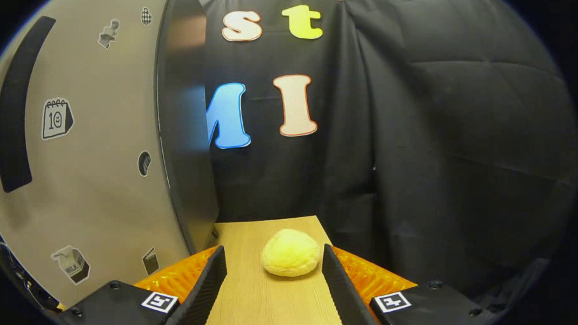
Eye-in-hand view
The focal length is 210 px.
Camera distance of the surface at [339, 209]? 88.2 cm.
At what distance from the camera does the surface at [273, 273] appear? 44.8 cm.
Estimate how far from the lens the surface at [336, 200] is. 87.4 cm.
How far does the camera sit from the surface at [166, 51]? 27.5 cm.
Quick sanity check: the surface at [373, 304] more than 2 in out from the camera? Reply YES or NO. YES.
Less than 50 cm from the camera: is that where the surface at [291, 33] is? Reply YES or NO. NO.
